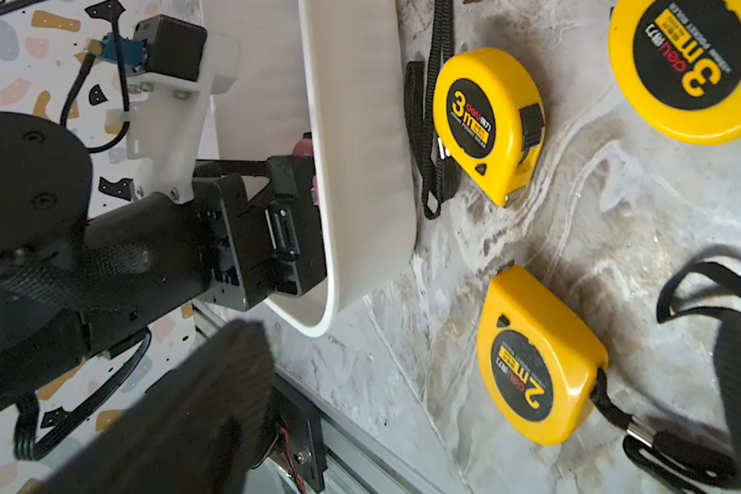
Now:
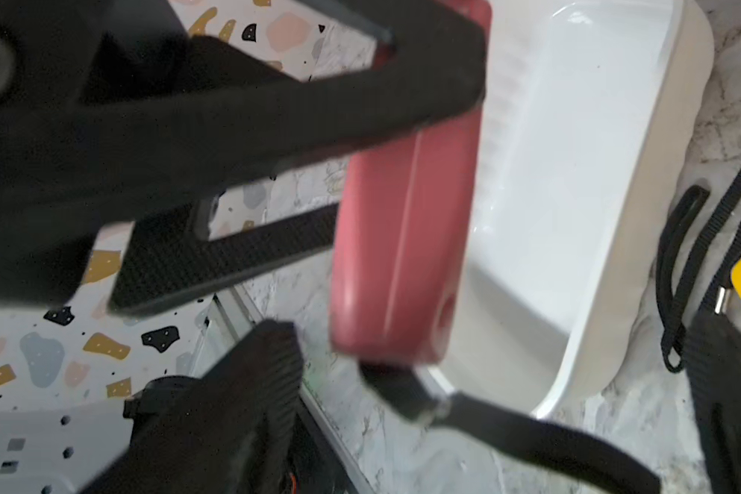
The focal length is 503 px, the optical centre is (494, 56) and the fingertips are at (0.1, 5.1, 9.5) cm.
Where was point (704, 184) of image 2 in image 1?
[417, 57]
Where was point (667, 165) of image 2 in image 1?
[372, 56]
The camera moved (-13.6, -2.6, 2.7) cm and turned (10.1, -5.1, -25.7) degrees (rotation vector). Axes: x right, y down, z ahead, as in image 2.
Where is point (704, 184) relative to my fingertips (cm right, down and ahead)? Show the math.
Match in image 1: (417, 57)
Lens distortion: small
Without the rotation = (417, 57) rotated by (-10.1, 5.1, 25.7) degrees = (448, 119)
Shift in x = 448 - 704 = -256 px
Pixels from centre = 448 - 494 = -46 px
Depth = (focal length × move right - pixels from centre × move ahead) / shift = (503 × (-13.6) - (-46) × 2.7) / (-256) = (-6840.8 - (-124.2)) / (-256) = -6716.6 / (-256) = 26.2 cm
Right of the camera ≈ 10.9 cm
Down from the camera ≈ 6.2 cm
From the fingertips = (right, down, depth) - fingertips = (10.9, 6.2, 26.2) - (0.1, 5.1, 9.5) = (10.8, 1.1, 16.7) cm
If I closed now, would that point be between the fingertips? no
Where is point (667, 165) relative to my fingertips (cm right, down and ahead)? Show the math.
Match in image 1: (372, 56)
Lens distortion: small
Without the rotation = (372, 56) rotated by (-10.1, 5.1, 25.7) degrees = (409, 99)
Shift in x = 409 - 667 = -258 px
Pixels from centre = 409 - 494 = -85 px
Depth = (focal length × move right - pixels from centre × move ahead) / shift = (503 × (-13.6) - (-85) × 2.7) / (-258) = (-6840.8 - (-229.5)) / (-258) = -6611.3 / (-258) = 25.6 cm
Right of the camera ≈ 8.8 cm
Down from the camera ≈ 5.2 cm
From the fingertips = (right, down, depth) - fingertips = (8.8, 5.2, 25.6) - (0.1, 5.1, 9.5) = (8.7, 0.1, 16.1) cm
If I closed now, would that point be between the fingertips? no
